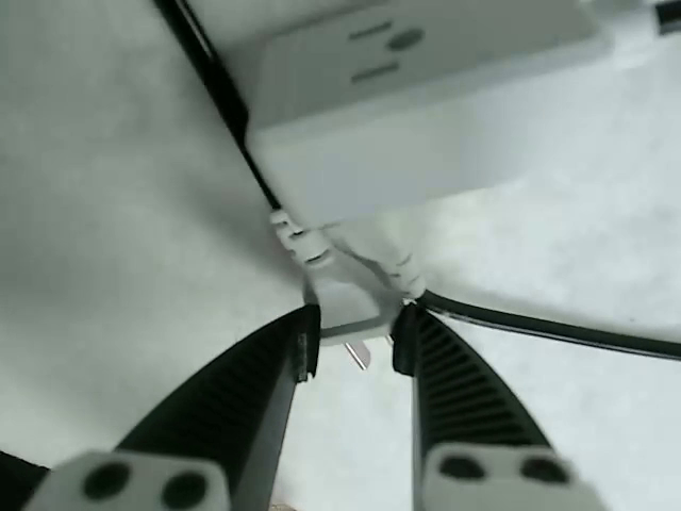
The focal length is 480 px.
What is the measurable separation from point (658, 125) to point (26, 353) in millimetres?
174

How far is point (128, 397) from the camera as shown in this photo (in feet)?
0.523

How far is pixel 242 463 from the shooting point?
0.262 ft

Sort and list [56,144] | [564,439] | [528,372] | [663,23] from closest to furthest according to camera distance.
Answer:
[663,23] < [56,144] < [528,372] < [564,439]

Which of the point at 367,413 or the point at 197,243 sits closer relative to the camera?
the point at 197,243

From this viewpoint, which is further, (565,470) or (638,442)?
(638,442)

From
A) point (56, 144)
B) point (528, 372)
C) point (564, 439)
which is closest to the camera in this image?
point (56, 144)

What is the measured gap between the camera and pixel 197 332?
0.136 meters

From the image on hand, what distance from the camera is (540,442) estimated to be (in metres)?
0.083

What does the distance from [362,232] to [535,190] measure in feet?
0.122

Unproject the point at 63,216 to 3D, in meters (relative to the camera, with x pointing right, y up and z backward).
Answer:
(-0.066, 0.009, -0.112)

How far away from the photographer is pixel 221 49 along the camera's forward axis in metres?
0.085

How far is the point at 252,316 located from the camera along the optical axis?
0.428 feet

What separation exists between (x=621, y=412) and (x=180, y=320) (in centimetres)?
13.0

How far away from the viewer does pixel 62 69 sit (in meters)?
0.088

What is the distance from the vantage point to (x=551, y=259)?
106 mm

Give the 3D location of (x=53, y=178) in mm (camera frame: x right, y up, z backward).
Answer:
(-65, 17, -105)

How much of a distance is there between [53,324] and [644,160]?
0.499ft

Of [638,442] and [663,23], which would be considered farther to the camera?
[638,442]

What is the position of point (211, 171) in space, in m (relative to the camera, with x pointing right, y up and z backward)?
(-0.029, 0.018, -0.102)

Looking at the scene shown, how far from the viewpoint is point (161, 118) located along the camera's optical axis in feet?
0.310

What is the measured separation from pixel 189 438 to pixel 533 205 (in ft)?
0.259

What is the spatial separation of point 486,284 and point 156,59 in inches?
3.31
